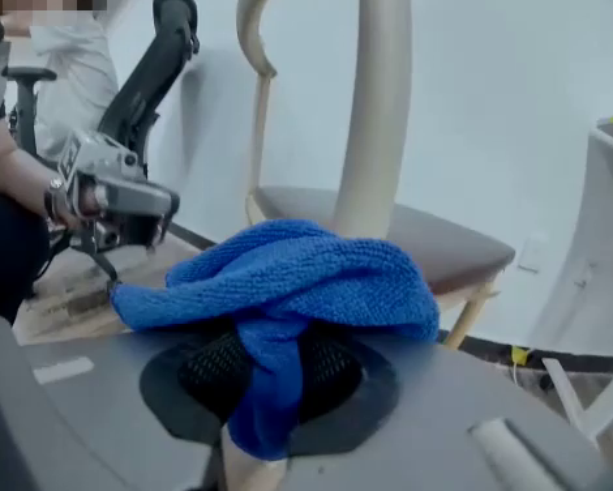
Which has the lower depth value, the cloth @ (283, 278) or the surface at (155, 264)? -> the cloth @ (283, 278)
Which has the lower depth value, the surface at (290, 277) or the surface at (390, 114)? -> the surface at (290, 277)
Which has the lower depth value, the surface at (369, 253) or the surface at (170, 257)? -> the surface at (369, 253)
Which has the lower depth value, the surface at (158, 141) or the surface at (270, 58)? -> the surface at (270, 58)
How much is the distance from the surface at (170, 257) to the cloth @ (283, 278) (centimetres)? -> ~101.4 cm
